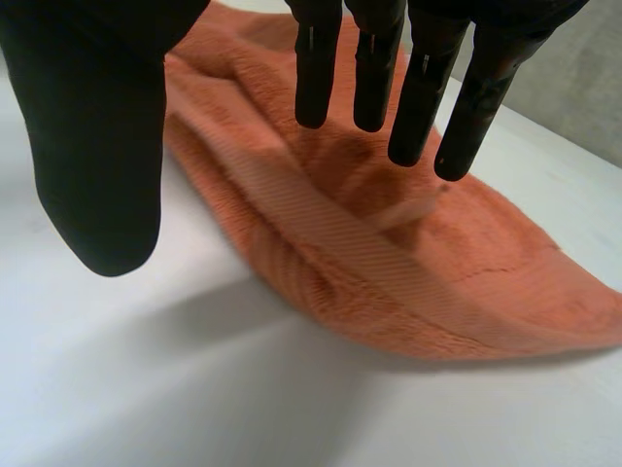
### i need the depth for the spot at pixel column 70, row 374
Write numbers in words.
Seven inches

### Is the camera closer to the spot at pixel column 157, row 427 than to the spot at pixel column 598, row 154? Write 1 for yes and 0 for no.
1

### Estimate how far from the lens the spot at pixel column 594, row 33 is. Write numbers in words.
Twenty-two inches

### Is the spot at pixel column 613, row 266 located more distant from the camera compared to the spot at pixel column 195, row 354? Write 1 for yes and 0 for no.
1

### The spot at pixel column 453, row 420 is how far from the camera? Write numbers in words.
Eight inches

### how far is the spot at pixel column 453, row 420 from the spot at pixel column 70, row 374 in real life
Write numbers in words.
Eight inches

